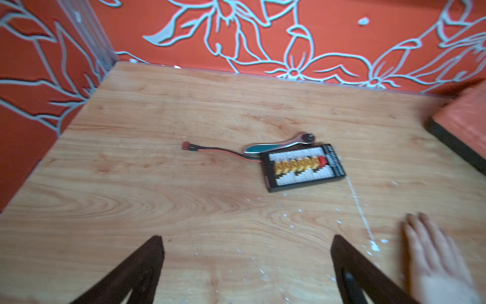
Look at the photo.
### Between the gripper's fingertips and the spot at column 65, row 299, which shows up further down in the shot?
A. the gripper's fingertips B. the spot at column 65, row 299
B

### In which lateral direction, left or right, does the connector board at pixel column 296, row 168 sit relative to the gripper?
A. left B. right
B

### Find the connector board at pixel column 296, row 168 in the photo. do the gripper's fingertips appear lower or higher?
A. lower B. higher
A

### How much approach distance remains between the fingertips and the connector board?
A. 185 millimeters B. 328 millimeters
A

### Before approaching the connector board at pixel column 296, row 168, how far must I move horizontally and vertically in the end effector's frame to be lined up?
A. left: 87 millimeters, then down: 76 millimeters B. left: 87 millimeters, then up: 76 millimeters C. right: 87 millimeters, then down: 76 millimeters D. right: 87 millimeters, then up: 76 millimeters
C

